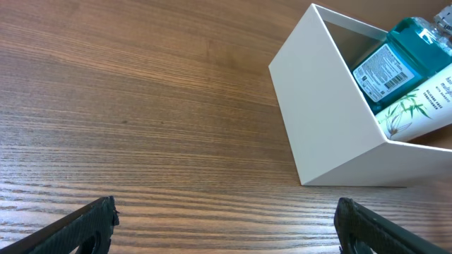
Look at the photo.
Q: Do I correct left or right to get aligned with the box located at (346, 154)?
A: For the box located at (346, 154), it's right.
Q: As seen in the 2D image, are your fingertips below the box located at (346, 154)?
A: Yes.
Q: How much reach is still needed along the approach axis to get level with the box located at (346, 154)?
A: Approximately 9.5cm.
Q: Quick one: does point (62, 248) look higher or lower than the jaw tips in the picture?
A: In the picture, point (62, 248) appears lower than the jaw tips.
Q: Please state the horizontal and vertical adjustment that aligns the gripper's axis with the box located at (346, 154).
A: It's 10.3cm right and 3.5cm down in the gripper's frame.
